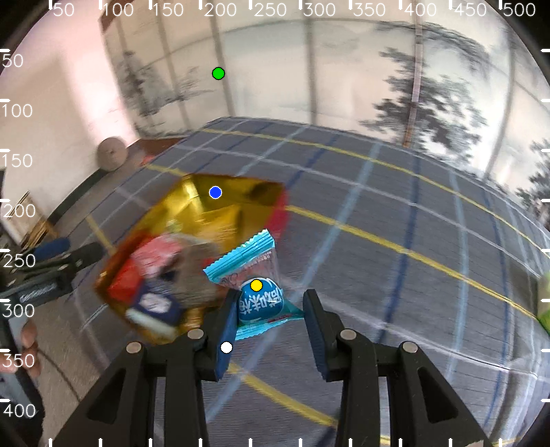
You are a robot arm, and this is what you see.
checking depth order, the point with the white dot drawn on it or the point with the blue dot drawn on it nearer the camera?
point with the white dot drawn on it
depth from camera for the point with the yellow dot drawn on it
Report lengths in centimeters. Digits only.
11
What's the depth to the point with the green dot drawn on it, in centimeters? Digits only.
92
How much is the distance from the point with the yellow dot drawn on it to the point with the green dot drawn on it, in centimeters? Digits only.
130
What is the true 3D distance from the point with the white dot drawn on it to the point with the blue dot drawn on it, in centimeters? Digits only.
28
